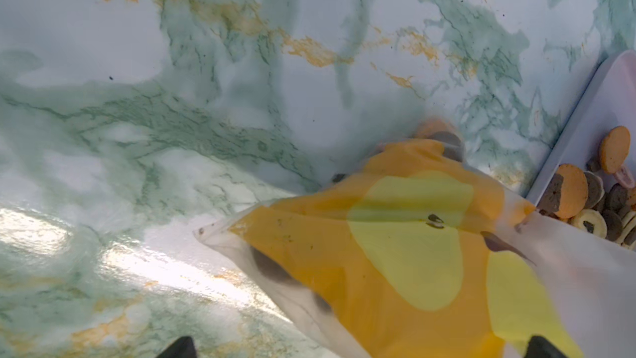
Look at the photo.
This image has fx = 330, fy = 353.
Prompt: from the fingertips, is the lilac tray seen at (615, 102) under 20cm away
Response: No

